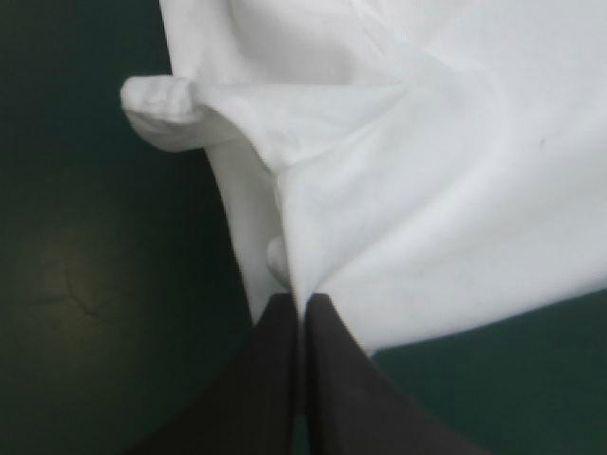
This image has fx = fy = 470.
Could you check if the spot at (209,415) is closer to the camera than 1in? Nope.
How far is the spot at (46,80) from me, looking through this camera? 8.2in.
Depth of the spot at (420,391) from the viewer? 8.7in.
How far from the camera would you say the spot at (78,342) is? 8.3in.
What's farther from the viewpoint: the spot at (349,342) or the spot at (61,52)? The spot at (61,52).
